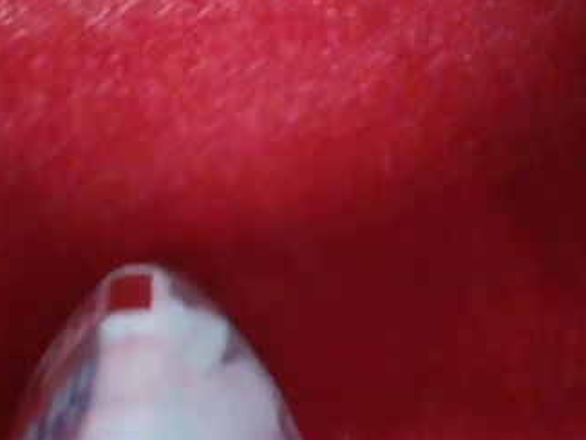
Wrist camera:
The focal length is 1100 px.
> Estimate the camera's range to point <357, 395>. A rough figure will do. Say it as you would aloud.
One hundred fifty millimetres
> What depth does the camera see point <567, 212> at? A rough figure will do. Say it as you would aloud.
One hundred forty-four millimetres
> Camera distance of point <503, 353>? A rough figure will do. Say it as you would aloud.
One hundred fifty millimetres
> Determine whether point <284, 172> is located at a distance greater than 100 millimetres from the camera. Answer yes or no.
Yes
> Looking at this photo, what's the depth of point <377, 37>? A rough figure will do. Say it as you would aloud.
One hundred thirty-five millimetres
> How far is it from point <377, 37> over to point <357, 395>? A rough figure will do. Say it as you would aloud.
Forty-nine millimetres
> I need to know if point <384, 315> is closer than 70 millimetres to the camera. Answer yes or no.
No
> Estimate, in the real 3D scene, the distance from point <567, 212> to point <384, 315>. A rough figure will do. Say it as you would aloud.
Twenty-seven millimetres
